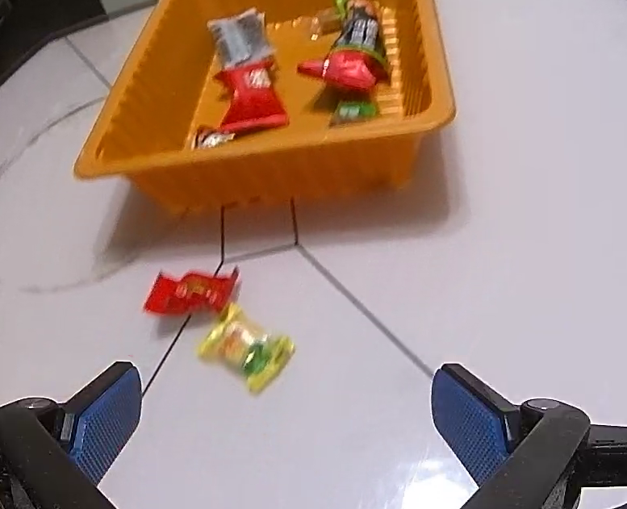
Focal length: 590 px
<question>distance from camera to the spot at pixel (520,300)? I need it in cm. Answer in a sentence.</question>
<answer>The distance from the camera to the spot at pixel (520,300) is 29.2 centimetres.</answer>
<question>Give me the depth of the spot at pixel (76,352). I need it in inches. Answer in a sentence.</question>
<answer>The spot at pixel (76,352) appears at a camera distance of 13.0 inches.</answer>
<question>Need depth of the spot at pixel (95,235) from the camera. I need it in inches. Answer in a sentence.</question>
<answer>The distance from the camera to the spot at pixel (95,235) is 15.4 inches.</answer>
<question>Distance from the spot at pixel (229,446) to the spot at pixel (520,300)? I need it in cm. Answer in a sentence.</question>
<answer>The actual distance between the spot at pixel (520,300) and the spot at pixel (229,446) is close to 16.0 centimetres.</answer>
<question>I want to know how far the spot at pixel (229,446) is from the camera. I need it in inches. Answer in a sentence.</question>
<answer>The camera sees the spot at pixel (229,446) at a depth of 10.9 inches.</answer>
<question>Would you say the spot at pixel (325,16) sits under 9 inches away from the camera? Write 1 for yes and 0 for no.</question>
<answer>0</answer>
